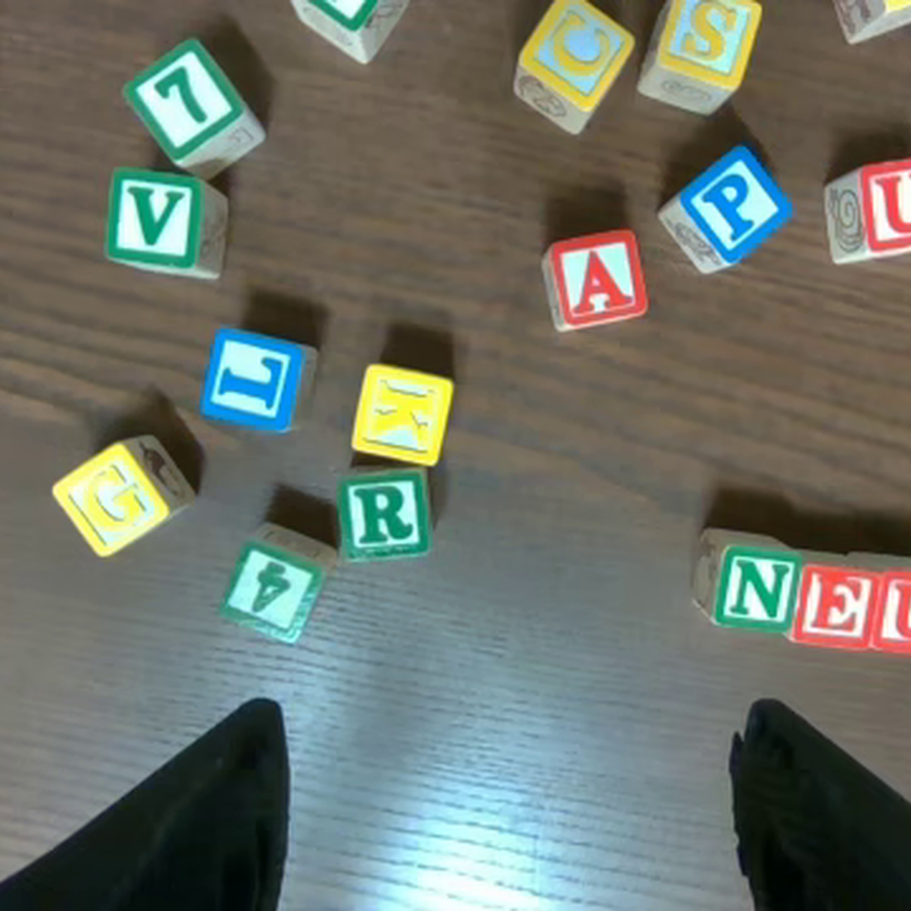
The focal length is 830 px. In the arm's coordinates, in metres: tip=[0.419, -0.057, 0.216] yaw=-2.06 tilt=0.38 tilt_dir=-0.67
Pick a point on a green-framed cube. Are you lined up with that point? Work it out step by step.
Green-framed cube: pixel (383, 497)
Spot straight below the gripper: (460, 498)
Gap right in the image: about -0.027 m
Gap up in the image: about 0.005 m
Image right, in the arm's axes = (cos(yaw), sin(yaw)) = (cos(-2.06), sin(-2.06)) = (-0.470, -0.883)
Image up, in the arm's axes = (-sin(yaw), cos(yaw)) = (0.883, -0.470)
Move = gap right * image right + gap up * image up = -0.027 * (-0.470, -0.883) + 0.005 * (0.883, -0.470) = (0.017, 0.021) m
New position = tip + move = (0.419, -0.057) + (0.017, 0.021) = (0.436, -0.036) m
Distance to move = sqrt(0.017^2 + 0.021^2) = 0.027 m
Lined up (within 0.02 m)? 0.027 >= 0.02, so no
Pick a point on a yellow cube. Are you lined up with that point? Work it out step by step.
Yellow cube: pixel (406, 401)
Spot straight below the gripper: (460, 498)
Gap right in the image: about -0.019 m
Gap up in the image: about 0.038 m
Image right, in the arm's axes = (cos(yaw), sin(yaw)) = (cos(-2.06), sin(-2.06)) = (-0.470, -0.883)
Image up, in the arm's axes = (-sin(yaw), cos(yaw)) = (0.883, -0.470)
Move = gap right * image right + gap up * image up = -0.019 * (-0.470, -0.883) + 0.038 * (0.883, -0.470) = (0.042, -0.001) m
New position = tip + move = (0.419, -0.057) + (0.042, -0.001) = (0.461, -0.058) m
Distance to move = sqrt(0.042^2 + (-0.001)^2) = 0.042 m
Lined up (within 0.02 m)? 0.042 >= 0.02, so no
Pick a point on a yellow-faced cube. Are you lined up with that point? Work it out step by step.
Yellow-faced cube: pixel (697, 59)
Spot straight below the gripper: (460, 498)
Gap right in the image: about 0.077 m
Gap up in the image: about 0.153 m
Image right, in the arm's axes = (cos(yaw), sin(yaw)) = (cos(-2.06), sin(-2.06)) = (-0.470, -0.883)
Image up, in the arm's axes = (-sin(yaw), cos(yaw)) = (0.883, -0.470)
Move = gap right * image right + gap up * image up = 0.077 * (-0.470, -0.883) + 0.153 * (0.883, -0.470) = (0.099, -0.140) m
New position = tip + move = (0.419, -0.057) + (0.099, -0.140) = (0.518, -0.197) m
Distance to move = sqrt(0.099^2 + (-0.140)^2) = 0.171 m
Lined up (within 0.02 m)? 0.171 >= 0.02, so no
